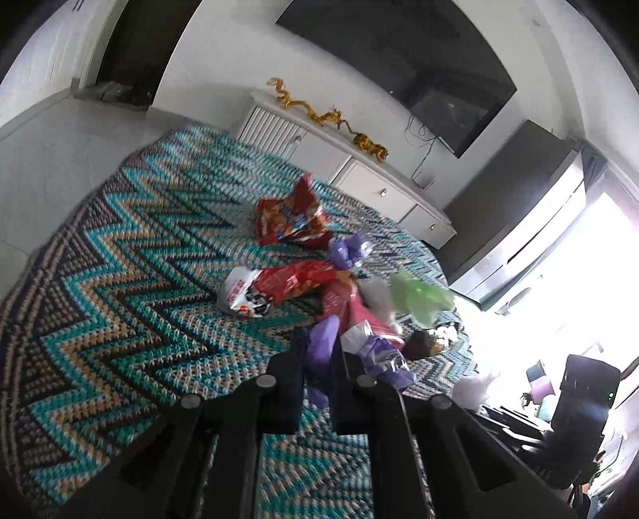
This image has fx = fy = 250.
lens-to-purple wrapper at 321,344 distance	10.8 centimetres.
the spot at 291,416 depth (from camera)	6.7 centimetres.
the spot at 447,456 depth from viewpoint	4.3 centimetres.
the purple wrapper at 321,344 to the spot at 447,456 dist	7.4 centimetres.
direct distance the spot at 299,81–the spot at 362,103	40.9 centimetres.
